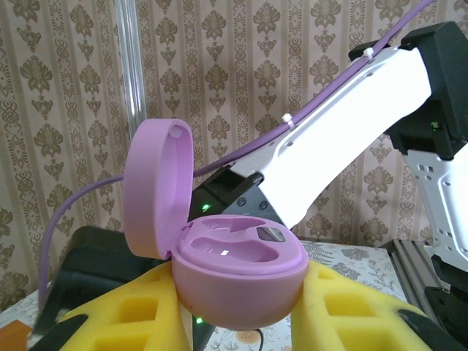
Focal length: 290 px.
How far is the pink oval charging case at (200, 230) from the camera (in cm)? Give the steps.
True size ≈ 5.6 cm
Endpoints: (128, 156), (284, 316)
Apparent size = √((284 − 128)² + (316 − 156)²) = 223 px
Depth = focal length × true size / apparent size = 290 × 5.6 / 223 = 7.3 cm
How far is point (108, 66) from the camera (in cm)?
76.9
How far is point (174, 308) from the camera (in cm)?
6.6
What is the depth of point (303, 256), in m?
0.08
